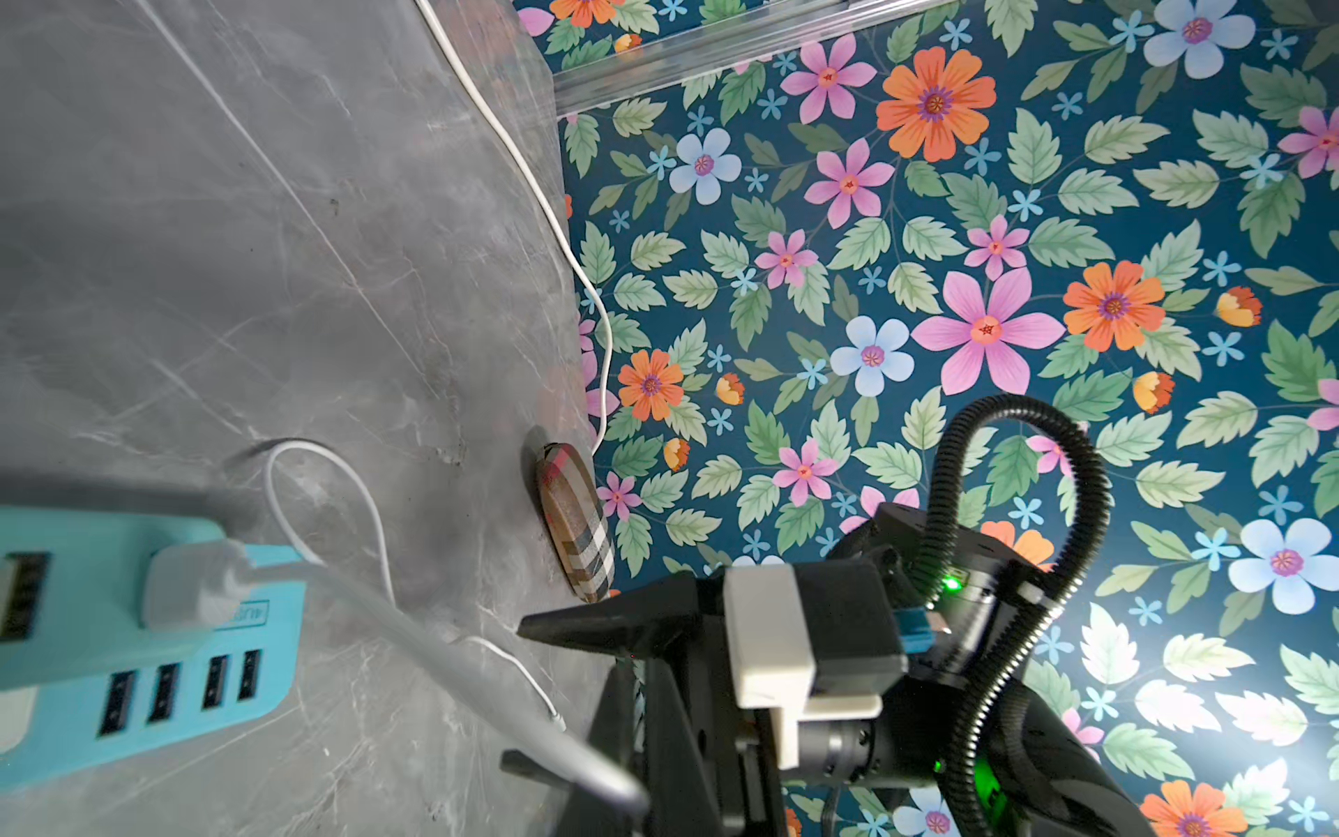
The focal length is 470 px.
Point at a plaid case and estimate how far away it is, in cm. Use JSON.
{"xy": [579, 527], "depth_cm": 40.9}
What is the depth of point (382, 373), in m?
0.248
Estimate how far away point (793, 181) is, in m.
0.582
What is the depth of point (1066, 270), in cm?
52.1
